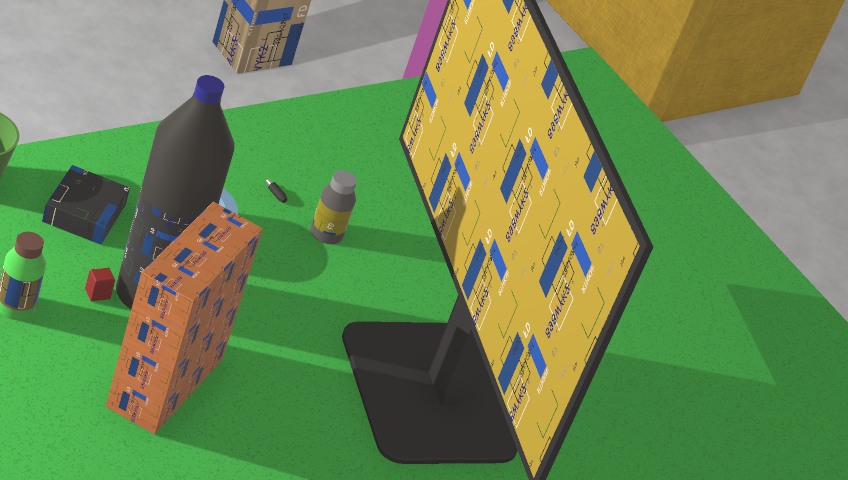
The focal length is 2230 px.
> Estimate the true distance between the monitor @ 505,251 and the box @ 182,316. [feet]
1.2
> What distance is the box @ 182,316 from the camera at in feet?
7.6
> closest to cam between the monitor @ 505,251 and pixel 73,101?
monitor @ 505,251
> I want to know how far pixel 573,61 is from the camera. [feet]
10.5
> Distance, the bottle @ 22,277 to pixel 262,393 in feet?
1.0
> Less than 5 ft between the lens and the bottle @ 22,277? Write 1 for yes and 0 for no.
0
